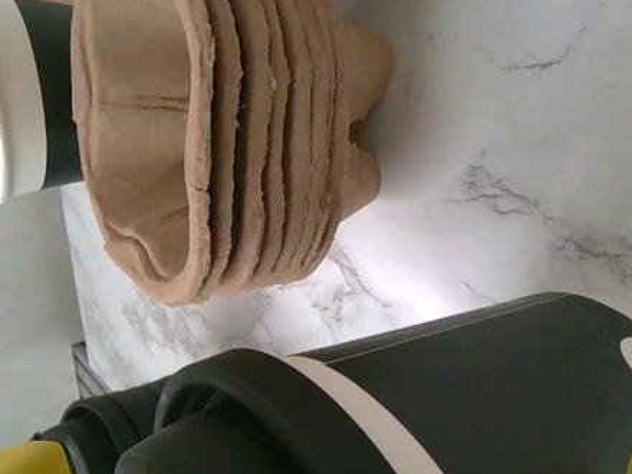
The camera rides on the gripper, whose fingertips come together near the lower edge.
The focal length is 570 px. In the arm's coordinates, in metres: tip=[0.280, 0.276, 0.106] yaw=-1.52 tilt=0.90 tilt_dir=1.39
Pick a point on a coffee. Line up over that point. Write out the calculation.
Coffee: pixel (503, 438)
Spot straight below the gripper: (348, 472)
Error right in the image ≈ 0.016 m
Error up in the image ≈ 0.006 m
Image right, in the arm's axes = (cos(yaw), sin(yaw)) = (cos(-1.52), sin(-1.52)) = (0.051, -0.999)
Image up, in the arm's axes = (-sin(yaw), cos(yaw)) = (0.999, 0.051)
Move = error right * image right + error up * image up = 0.016 * (0.051, -0.999) + 0.006 * (0.999, 0.051) = (0.007, -0.016) m
New position = tip + move = (0.280, 0.276) + (0.007, -0.016) = (0.287, 0.260) m
Distance to move = sqrt(0.007^2 + (-0.016)^2) = 0.017 m
Lined up already (within 0.02 m)? 0.017 < 0.02, so yes
